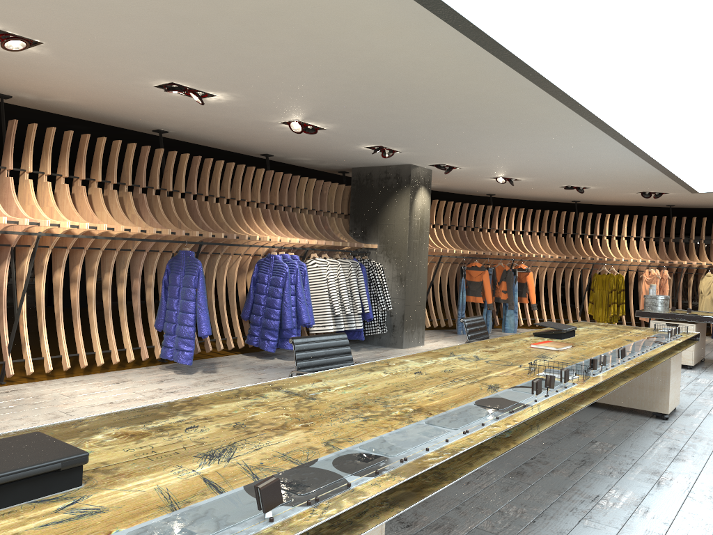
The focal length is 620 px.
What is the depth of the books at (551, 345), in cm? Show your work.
Edge pixels: (530, 344), (571, 346)
Real size ≈ 30.4 cm
Size in pixels = √((571 − 530)² + (346 − 344)²) = 41 px
Distance = focal length × real size ÷ size in pixels = 620 × 30.4 ÷ 41 = 459.7 cm
